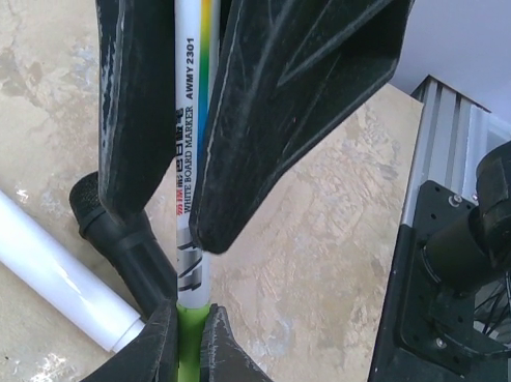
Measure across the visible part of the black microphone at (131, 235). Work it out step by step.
Actual span ≈ 3.7 cm
Edges: (105, 256), (148, 222)
Span in the image = sqrt((148 - 105)^2 + (256 - 222)^2) = 55 px
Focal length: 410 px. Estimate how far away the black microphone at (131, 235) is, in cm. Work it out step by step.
Depth = focal length * actual span / span in the image = 410 * 3.7 / 55 = 27.6 cm
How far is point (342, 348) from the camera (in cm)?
32.5
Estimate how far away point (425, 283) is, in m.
0.369
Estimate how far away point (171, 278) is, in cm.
27.3
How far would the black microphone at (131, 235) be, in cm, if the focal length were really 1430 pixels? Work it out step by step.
Depth = focal length * actual span / span in the image = 1430 * 3.7 / 55 = 96.2 cm
